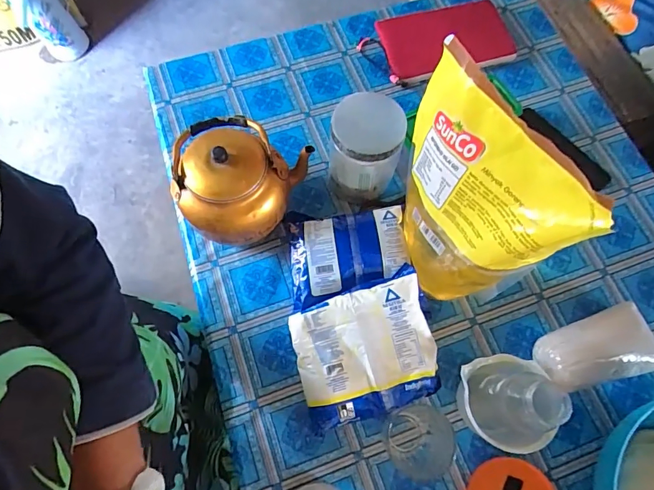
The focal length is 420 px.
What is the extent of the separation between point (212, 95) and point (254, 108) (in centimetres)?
7.0

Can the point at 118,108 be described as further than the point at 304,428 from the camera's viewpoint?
Yes

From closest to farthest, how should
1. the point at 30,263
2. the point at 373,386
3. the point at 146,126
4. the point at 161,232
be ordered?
the point at 30,263 < the point at 373,386 < the point at 161,232 < the point at 146,126

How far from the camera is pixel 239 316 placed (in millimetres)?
544

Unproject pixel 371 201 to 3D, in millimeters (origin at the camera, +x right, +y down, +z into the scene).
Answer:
(64, -63, 601)

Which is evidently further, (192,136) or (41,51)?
(41,51)

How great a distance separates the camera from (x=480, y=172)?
381mm

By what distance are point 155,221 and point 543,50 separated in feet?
3.673

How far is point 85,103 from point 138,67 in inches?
8.61

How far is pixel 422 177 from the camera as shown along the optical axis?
1.476 feet

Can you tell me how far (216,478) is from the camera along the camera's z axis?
604mm

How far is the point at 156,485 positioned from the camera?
28.3cm

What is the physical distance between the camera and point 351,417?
18.74 inches

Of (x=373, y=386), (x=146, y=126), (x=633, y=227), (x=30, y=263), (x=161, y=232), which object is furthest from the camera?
(x=146, y=126)

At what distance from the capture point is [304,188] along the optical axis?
0.608m

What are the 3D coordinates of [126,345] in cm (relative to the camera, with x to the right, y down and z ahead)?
(-14.5, 7.3, 30.5)

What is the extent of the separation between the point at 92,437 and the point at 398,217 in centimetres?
39.2

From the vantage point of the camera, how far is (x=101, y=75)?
4.919ft

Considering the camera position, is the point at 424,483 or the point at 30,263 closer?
the point at 30,263

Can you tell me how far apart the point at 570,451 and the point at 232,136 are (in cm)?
54.7

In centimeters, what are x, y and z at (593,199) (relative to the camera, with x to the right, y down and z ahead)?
(19.0, -3.2, 29.9)

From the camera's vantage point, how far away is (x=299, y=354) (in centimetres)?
48.9

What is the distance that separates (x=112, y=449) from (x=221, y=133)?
35.9 cm
